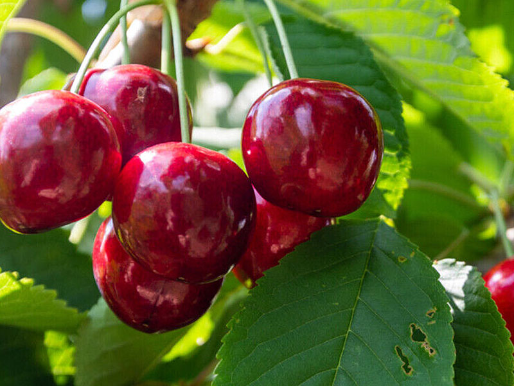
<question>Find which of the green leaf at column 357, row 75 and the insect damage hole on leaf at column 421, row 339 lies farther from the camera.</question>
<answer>The green leaf</answer>
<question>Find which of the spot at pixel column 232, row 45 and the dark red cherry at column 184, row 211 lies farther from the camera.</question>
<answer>The spot at pixel column 232, row 45</answer>
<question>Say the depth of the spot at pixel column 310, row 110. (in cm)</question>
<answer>About 17.3 centimetres</answer>
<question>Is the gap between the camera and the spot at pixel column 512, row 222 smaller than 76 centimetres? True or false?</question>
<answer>True</answer>
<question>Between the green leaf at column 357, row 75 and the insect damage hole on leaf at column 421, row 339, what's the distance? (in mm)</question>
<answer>About 62 millimetres</answer>
